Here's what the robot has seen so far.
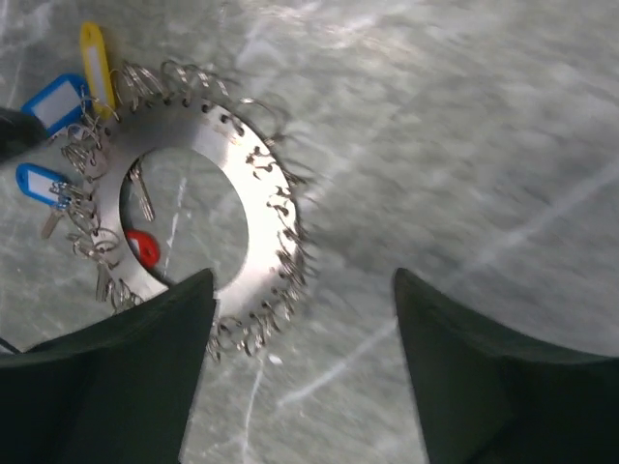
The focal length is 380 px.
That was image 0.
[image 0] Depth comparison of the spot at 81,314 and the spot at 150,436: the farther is the spot at 81,314.
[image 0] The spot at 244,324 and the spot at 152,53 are 0.155 m apart.
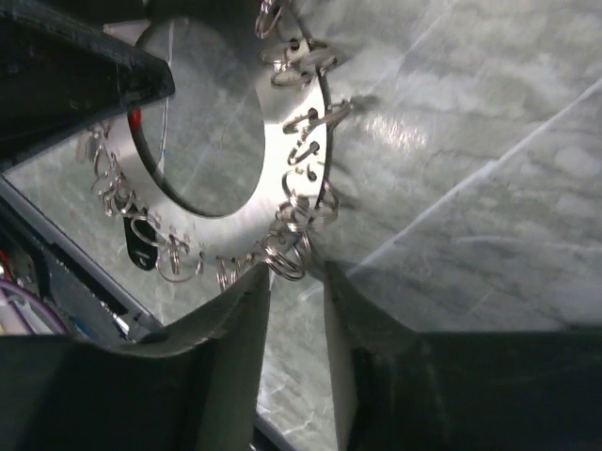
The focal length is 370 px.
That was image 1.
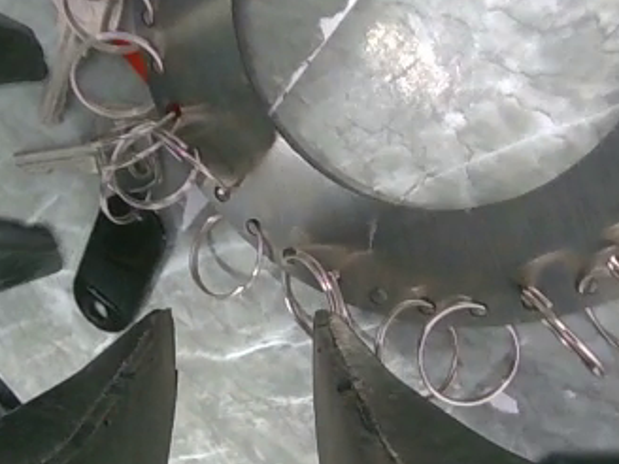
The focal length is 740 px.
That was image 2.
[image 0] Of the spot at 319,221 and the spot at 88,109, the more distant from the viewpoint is the spot at 88,109.
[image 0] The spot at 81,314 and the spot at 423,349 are 0.261 m apart.
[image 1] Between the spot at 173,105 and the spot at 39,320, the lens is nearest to the spot at 173,105.
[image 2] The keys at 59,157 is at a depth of 0.205 m.
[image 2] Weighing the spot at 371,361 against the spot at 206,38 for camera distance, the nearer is the spot at 371,361.
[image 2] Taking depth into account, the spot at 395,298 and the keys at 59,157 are 0.102 m apart.
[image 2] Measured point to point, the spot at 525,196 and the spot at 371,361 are 0.060 m apart.
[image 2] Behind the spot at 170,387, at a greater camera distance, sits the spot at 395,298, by 0.031 m.
